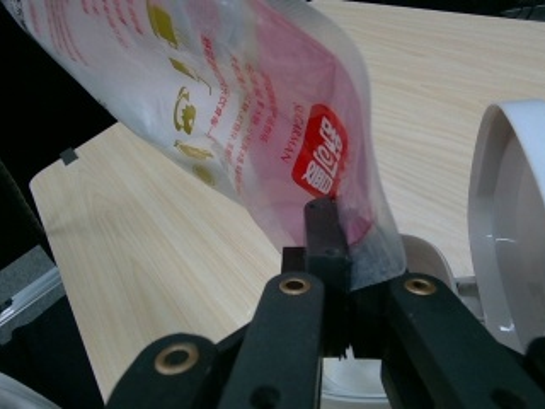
I want to know how far point (315,268) is from the camera.
approximately 8.2 cm
How much distance separates the camera from point (389,316)?
approximately 7.4 cm
Tell me the distance between the camera and point (423,321).
approximately 6.3 cm
camera-to-point (106,152) minus camera-to-point (120,195)?
approximately 9.0 cm
Guess how far point (496,331) is from the lens.
approximately 12.5 cm
depth from camera for point (508,297)
approximately 12.9 cm
How far apart are point (508,297) and point (120,195) in real space, point to point?
approximately 43.4 cm
